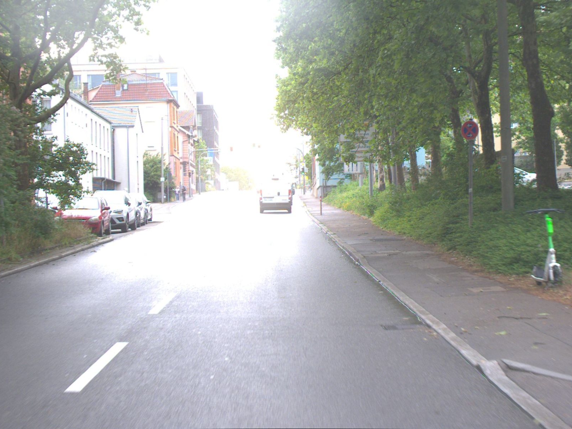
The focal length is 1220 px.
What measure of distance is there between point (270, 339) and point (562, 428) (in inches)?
208

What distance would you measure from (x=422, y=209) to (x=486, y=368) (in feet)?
92.0

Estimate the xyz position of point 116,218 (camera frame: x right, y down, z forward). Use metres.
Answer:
(-5.71, 0.13, 41.32)

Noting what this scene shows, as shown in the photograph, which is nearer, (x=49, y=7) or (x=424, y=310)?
(x=424, y=310)

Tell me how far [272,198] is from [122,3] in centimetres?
3862

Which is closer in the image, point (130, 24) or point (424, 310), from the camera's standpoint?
point (424, 310)

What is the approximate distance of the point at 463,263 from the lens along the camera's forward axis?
23508 millimetres

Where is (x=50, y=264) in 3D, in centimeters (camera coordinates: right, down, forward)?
(-479, 101, 2492)

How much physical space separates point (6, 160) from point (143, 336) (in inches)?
367

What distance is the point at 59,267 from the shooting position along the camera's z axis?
79.0 feet

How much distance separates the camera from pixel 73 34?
1430 inches

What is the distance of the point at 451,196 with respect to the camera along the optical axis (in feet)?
113

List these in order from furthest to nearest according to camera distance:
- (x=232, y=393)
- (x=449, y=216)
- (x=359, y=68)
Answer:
1. (x=359, y=68)
2. (x=449, y=216)
3. (x=232, y=393)

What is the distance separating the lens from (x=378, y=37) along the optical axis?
101 ft

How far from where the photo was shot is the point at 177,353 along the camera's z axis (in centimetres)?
1153

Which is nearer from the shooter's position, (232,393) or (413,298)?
(232,393)

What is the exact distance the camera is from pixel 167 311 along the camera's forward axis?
1553 cm

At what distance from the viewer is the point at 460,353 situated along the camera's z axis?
1167cm

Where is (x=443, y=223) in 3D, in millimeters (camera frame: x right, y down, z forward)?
(3945, 232, 30691)

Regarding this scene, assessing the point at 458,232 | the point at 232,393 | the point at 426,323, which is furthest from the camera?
the point at 458,232

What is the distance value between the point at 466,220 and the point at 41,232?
9959 mm

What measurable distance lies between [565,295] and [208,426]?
925 cm

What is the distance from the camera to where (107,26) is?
125 ft
